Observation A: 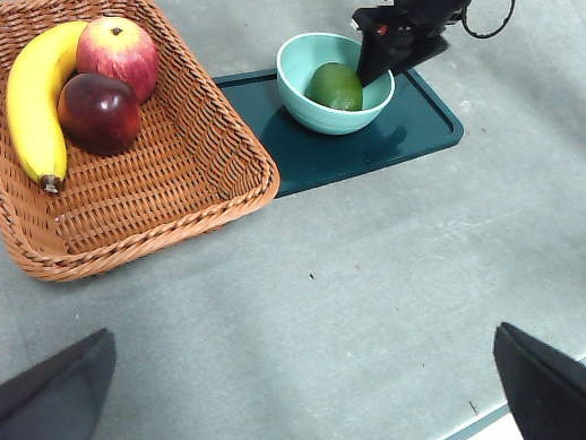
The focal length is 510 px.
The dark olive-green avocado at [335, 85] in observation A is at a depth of 50.6 centimetres.
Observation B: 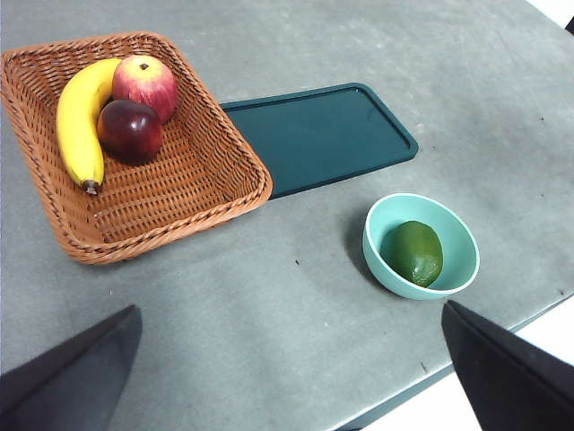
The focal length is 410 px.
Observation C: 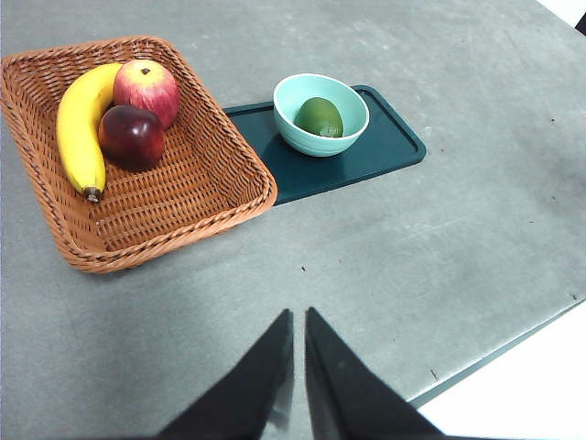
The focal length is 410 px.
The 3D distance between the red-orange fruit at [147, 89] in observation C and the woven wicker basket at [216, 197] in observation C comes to 13.1 centimetres.
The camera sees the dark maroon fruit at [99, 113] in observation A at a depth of 41.0 centimetres.
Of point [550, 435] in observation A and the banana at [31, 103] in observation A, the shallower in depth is point [550, 435] in observation A.
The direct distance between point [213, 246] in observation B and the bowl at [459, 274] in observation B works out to 25.4 centimetres.
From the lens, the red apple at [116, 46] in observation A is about 43.4 centimetres away.
